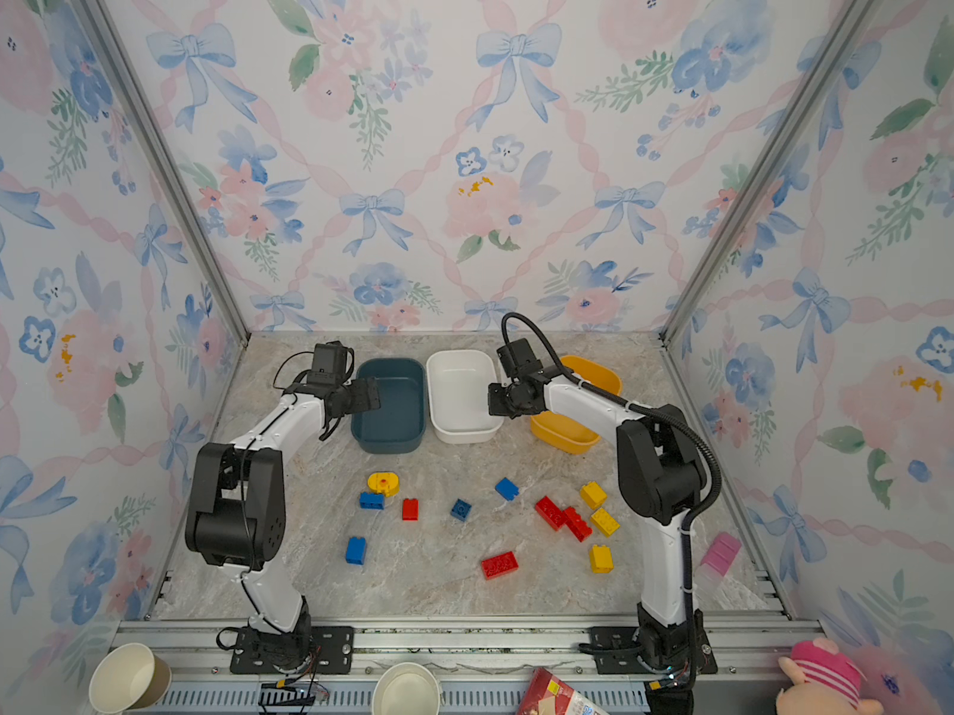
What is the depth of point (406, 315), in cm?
121.9
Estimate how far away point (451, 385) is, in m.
1.115
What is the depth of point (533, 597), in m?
0.812
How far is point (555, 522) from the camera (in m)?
0.881
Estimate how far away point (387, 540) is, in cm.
87.9
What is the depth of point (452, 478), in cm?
96.4
